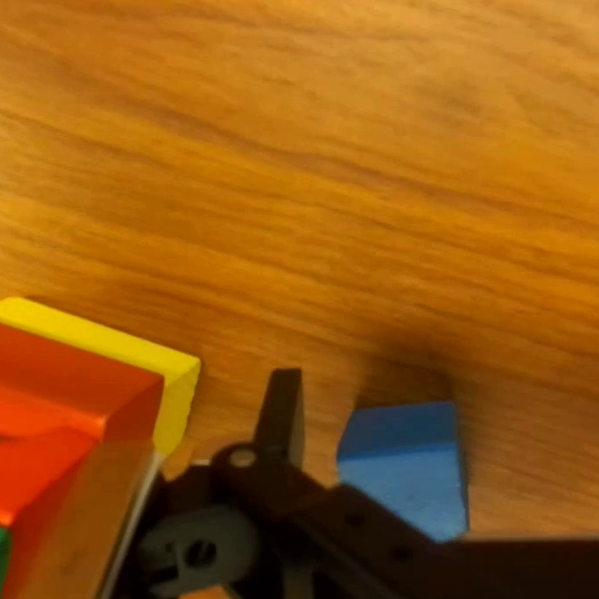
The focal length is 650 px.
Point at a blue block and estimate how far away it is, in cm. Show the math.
Location: (401, 449)
Opposite edges: (342, 480), (463, 469)
Apparent size = √((463 - 342)² + (480 - 469)²) = 121 px
True size ≈ 3.0 cm
Depth = focal length × true size / apparent size = 650 × 3.0 / 121 = 16.1 cm
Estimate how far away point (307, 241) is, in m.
0.181
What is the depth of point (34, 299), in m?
0.197
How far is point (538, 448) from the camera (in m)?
0.187
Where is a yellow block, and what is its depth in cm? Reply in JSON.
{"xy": [48, 321], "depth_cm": 18.6}
